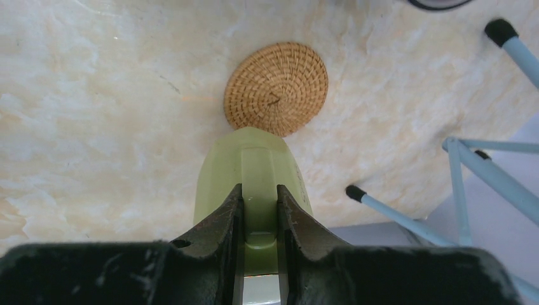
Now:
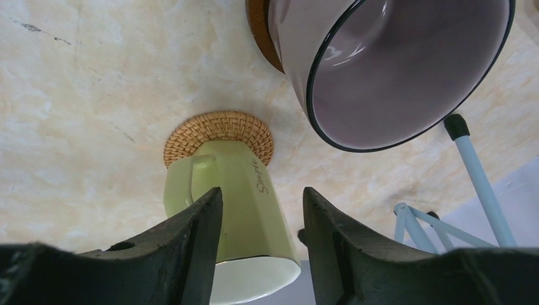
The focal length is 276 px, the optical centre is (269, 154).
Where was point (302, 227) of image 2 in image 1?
[349, 183]
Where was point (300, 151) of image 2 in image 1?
[342, 86]
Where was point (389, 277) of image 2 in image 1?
on the gripper
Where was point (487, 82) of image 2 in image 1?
out of view
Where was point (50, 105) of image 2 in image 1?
[97, 56]
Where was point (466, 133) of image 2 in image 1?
[515, 34]
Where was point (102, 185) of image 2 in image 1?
[152, 150]
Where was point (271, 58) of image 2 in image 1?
out of view
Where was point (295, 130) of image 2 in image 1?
[336, 60]
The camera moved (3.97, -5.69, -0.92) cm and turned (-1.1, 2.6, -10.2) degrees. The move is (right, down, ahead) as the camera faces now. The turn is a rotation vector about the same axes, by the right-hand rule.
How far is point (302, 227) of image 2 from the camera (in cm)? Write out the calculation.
Match in image 1: (349, 183)
Lens distortion: small
Without the rotation = (349, 183) rotated by (1.1, -2.6, 10.2) degrees = (330, 190)
Disparity in y = 190 - 227 = -37 px
Pixels from centre = 190 - 154 = 36 px
Depth = (focal length * move down - pixels from centre * move ahead) / disparity = (276 * (-5.69) - 36 * (-0.92)) / (-37) = (-1570.44 - (-33.12)) / (-37) = -1537.32 / (-37) = 41.5 cm
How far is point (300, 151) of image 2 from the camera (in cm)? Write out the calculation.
Match in image 1: (342, 86)
Lens distortion: small
Without the rotation = (342, 86) rotated by (1.1, -2.6, 10.2) degrees = (340, 94)
Disparity in y = 94 - 151 = -57 px
Pixels from centre = 94 - 154 = -60 px
Depth = (focal length * move down - pixels from centre * move ahead) / disparity = (276 * (-5.69) - (-60) * (-0.92)) / (-57) = (-1570.44 - 55.2) / (-57) = -1625.64 / (-57) = 28.5 cm
